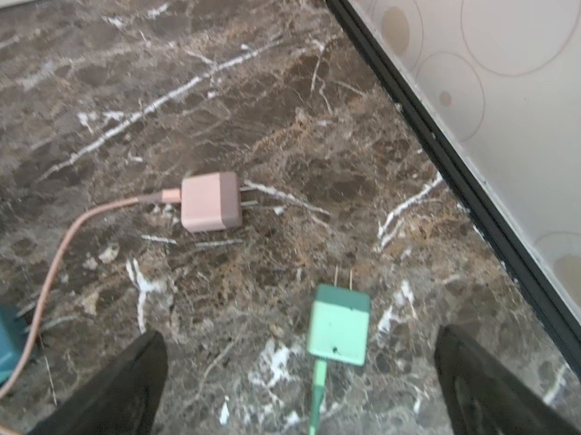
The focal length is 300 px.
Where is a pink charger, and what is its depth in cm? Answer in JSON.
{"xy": [210, 200], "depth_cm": 24.2}
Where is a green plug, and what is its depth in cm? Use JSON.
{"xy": [339, 325], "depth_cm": 21.3}
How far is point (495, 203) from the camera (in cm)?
33.0
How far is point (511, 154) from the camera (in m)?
0.302
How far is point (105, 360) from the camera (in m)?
0.217
